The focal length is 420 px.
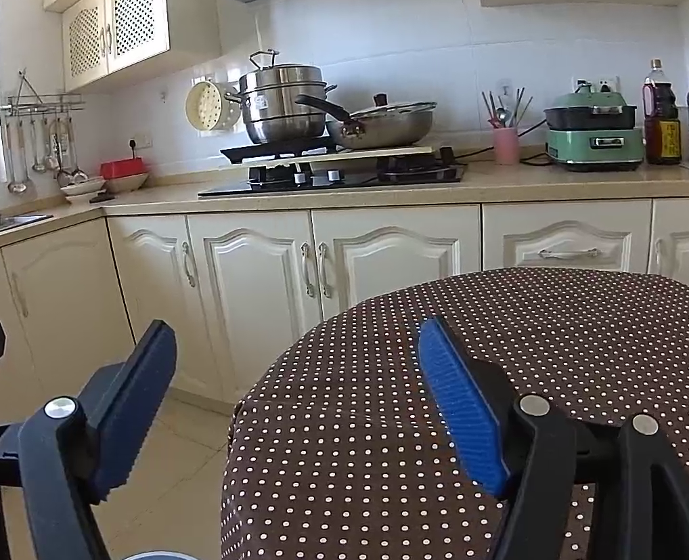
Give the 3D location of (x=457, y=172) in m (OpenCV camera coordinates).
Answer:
(0.304, -0.277, 1.059)

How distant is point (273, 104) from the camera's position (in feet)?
3.84

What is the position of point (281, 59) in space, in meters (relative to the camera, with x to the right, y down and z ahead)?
(-0.230, -0.840, 1.433)

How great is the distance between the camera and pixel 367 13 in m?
1.26

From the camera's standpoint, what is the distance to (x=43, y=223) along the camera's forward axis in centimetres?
105.2

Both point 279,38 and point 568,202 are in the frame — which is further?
point 279,38

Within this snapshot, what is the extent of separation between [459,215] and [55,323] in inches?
48.62

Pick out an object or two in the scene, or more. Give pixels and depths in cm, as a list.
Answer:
- round table (600, 374): 32.2 cm

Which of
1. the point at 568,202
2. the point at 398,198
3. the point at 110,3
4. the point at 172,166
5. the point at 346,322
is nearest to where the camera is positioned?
the point at 346,322

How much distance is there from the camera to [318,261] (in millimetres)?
1038

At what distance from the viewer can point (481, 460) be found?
78 mm

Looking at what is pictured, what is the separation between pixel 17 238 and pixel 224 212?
0.66 m

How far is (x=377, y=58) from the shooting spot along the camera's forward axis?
4.302 ft

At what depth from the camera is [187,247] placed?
1.19m

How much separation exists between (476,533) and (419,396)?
0.497 feet

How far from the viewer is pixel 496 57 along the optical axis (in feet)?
3.85

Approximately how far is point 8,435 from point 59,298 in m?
1.36

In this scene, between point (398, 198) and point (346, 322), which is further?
point (398, 198)
